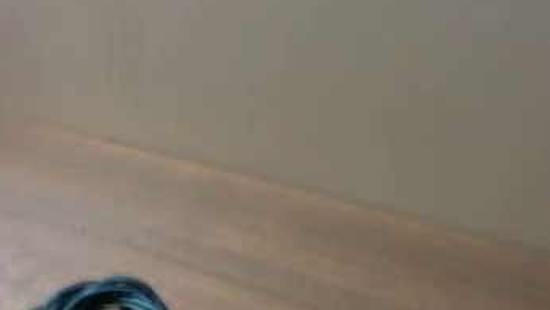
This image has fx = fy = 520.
Can you tell how far the wall at x=397, y=47 is from the camera?
Answer:
~0.582 meters
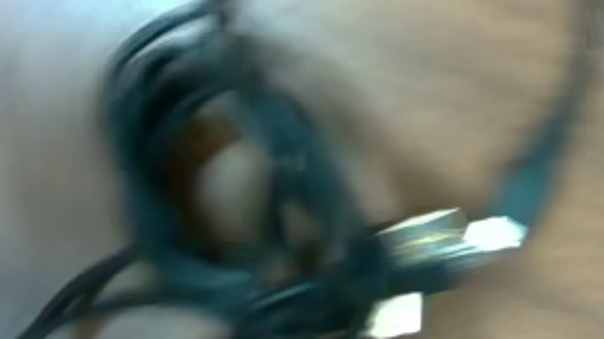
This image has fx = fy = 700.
Can you tell how far the spot at x=514, y=288 is from the camera?
Answer:
~0.221 meters
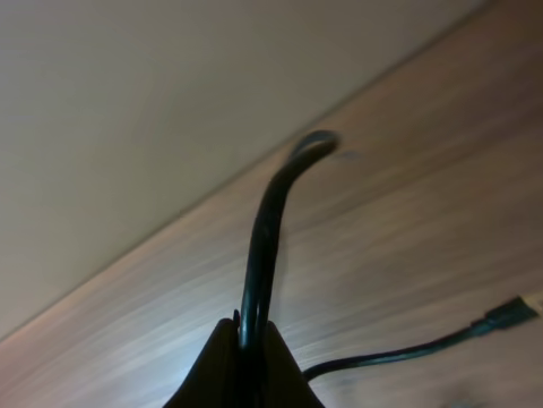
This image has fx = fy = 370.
Can you tell how far the spot at x=333, y=229 is from the camera?
Answer:
~0.425 meters
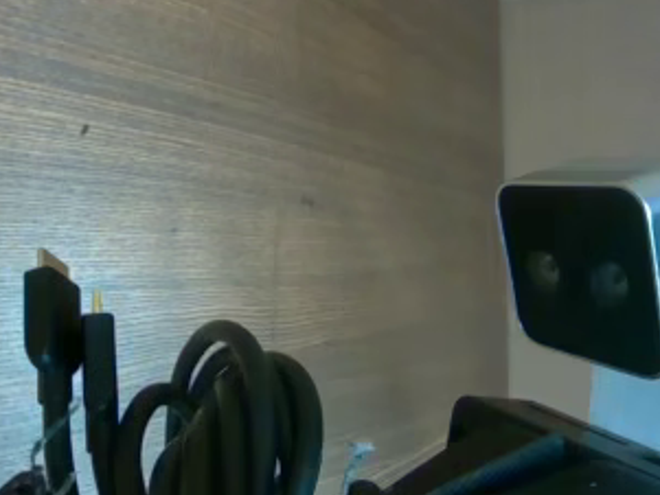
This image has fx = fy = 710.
Can you tell how far the spot at x=378, y=452 is from the camera?
Answer:
~0.603 meters
